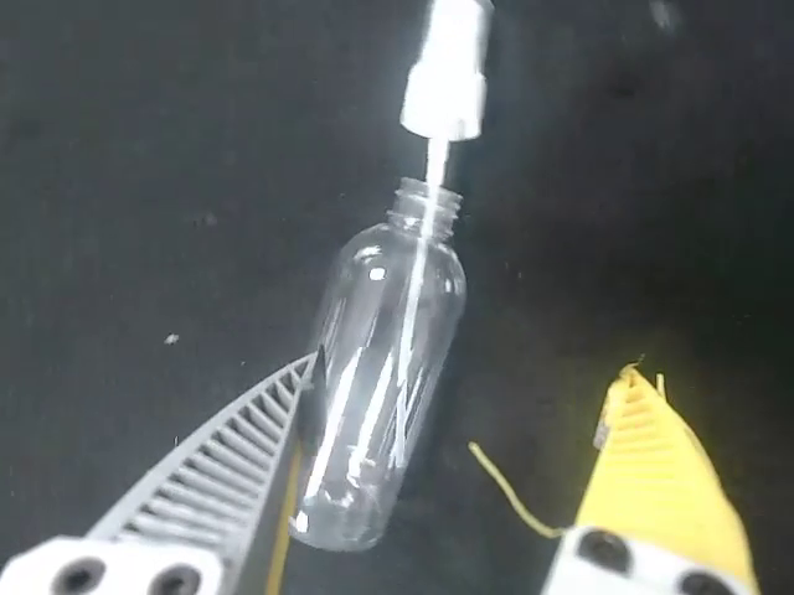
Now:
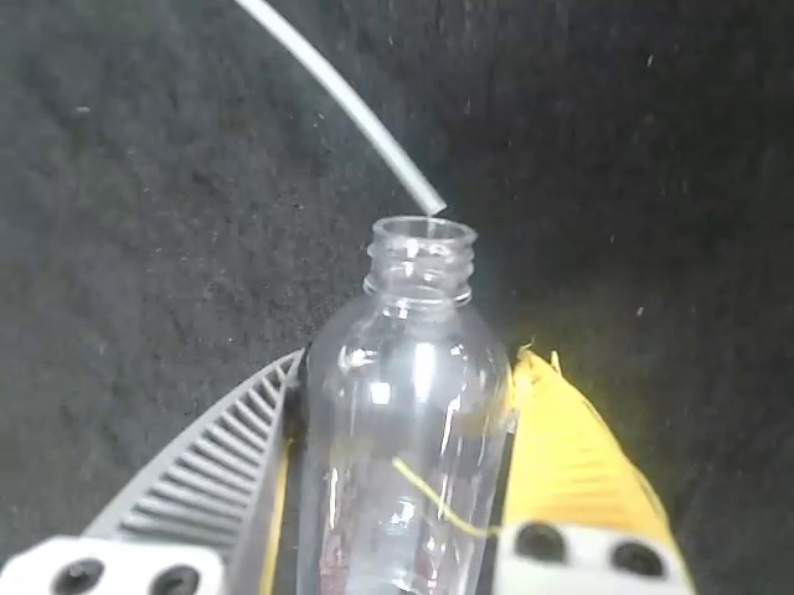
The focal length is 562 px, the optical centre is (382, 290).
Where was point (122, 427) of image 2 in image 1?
[442, 535]
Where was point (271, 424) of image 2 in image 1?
on the gripper
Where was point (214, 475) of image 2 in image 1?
on the gripper
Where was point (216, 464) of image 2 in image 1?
on the gripper
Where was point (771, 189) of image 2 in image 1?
out of view
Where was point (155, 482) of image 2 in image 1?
on the gripper
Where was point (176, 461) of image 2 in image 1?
on the gripper
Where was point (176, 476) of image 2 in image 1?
on the gripper
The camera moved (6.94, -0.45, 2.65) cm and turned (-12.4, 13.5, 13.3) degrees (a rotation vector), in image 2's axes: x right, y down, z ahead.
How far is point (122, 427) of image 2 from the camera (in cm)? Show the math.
Match in image 1: (442, 535)
Lens distortion: small
With the camera's turn undone = (442, 535) rotated by (12.4, -13.5, -13.3) degrees = (348, 396)
Disparity in x = 348 − 122 = 226 px
Pixels from centre = 348 − 382 = -34 px
Depth = (focal length × move right − pixels from centre × move ahead) ÷ disparity = (562 × 6.94 − (-34) × 2.65) ÷ 226 = (3900.28 − (-90.1)) ÷ 226 = 3990.38 ÷ 226 = 17.7 cm
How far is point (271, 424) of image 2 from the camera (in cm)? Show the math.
Match in image 1: it moves with the camera, so can't triangulate
Depth by eye ≈ 10.5 cm
